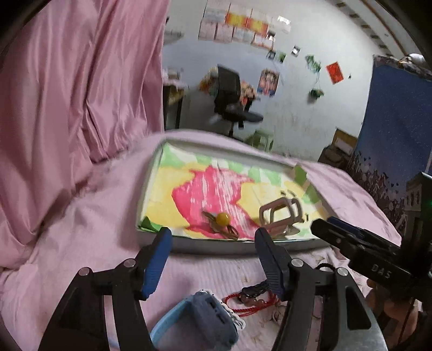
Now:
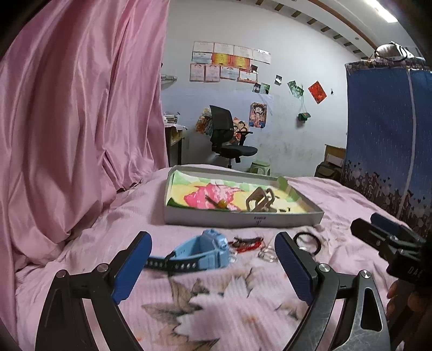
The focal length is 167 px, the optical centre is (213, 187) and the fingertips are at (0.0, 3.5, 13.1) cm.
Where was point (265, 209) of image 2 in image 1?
[288, 230]
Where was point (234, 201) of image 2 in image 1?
[242, 201]
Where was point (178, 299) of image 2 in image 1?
out of view
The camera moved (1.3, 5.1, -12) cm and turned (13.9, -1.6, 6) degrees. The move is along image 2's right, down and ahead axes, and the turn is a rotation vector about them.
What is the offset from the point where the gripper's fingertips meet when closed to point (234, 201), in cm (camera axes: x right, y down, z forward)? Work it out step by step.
Match in image 1: (242, 201)
Lens distortion: small
Corrected for the turn = (242, 201) rotated by (-13.9, 1.6, -6) degrees = (252, 240)
Parallax in y = 240 - 201 = 39 px
Pixels from centre = 240 - 187 = 53 px
Depth = (focal length × move down - pixels from centre × move ahead) / parallax = (167 × 5.1 - 53 × (-12)) / 39 = (851.7 - (-636)) / 39 = 1487.7 / 39 = 38.1 cm
Right of the camera = (x - centre x) × depth / focal length = (234 - 213) × 38.1 / 167 = 4.8 cm
Down from the camera = (y - centre y) × depth / focal length = (201 - 187) × 38.1 / 167 = 3.2 cm
Offset = (right, down, depth) - fingertips = (4.8, 3.2, 38.1) - (0.0, 3.5, 13.1) = (4.8, -0.3, 25.0) cm
Between the fingers? no
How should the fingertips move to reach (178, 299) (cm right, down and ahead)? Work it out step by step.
Match in image 1: out of view, so can't triangulate
Depth by eye ≈ 12.4 cm
Right of the camera ≈ -3.1 cm
Down from the camera ≈ 10.1 cm
Offset = (right, down, depth) - fingertips = (-3.1, 10.1, 12.4) - (0.0, 3.5, 13.1) = (-3.1, 6.6, -0.7) cm
Between the fingers? no
